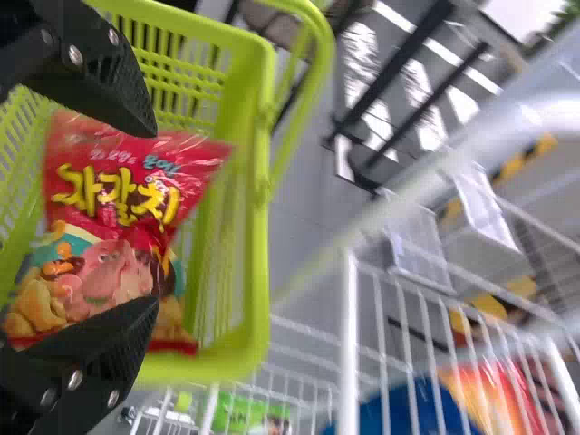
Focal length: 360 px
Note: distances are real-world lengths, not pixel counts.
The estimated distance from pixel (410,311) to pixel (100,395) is 173.1 centimeters.
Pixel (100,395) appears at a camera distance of 12.0 centimeters.
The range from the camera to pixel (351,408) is 21.1 centimeters.
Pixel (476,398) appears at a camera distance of 30.3 centimeters.
